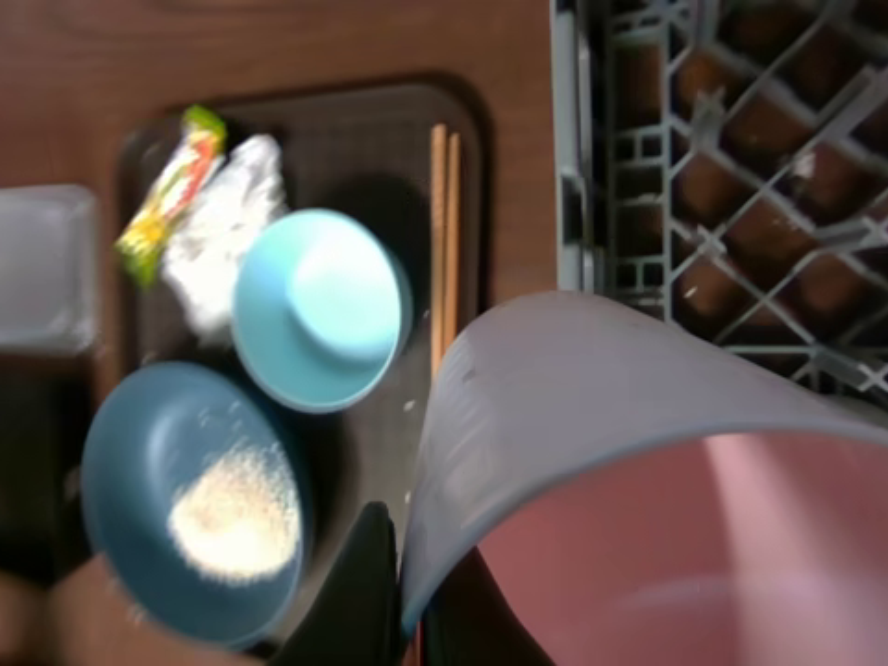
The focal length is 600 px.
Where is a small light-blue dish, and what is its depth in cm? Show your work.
Location: (320, 298)
Opposite edges: (252, 247), (382, 376)
Span in the image = sqrt((382 - 252)**2 + (376 - 247)**2) = 183 px
Real span ~ 11.6 cm
Distance from the camera = focal length * real span / span in the image = 600 * 11.6 / 183 = 38.0 cm
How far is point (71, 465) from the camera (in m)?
0.503
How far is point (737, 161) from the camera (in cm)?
30.5
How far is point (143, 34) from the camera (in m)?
0.465
